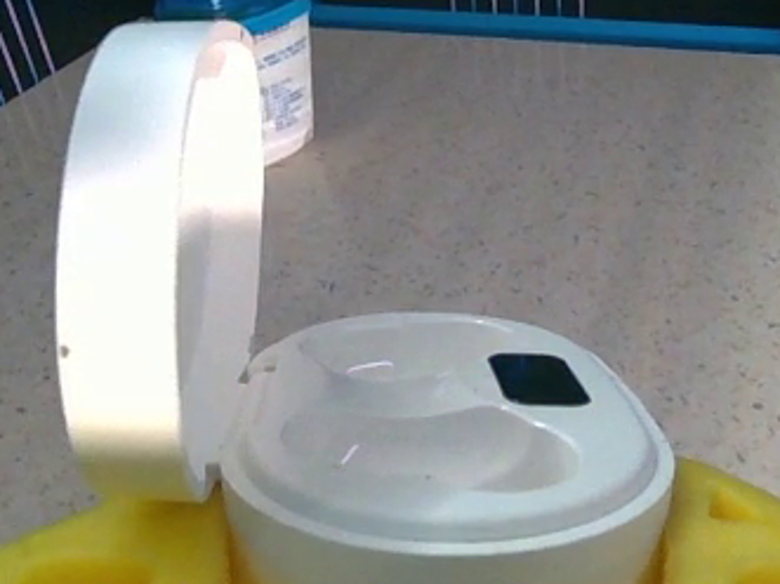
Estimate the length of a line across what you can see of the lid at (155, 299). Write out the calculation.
True size ≈ 3.6 cm
Opposite edges: (145, 495), (170, 22)
Size in pixels = √((170 − 145)² + (495 − 22)²) = 474 px
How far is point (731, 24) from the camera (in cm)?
69.8
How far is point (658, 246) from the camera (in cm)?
45.5
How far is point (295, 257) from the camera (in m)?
0.478
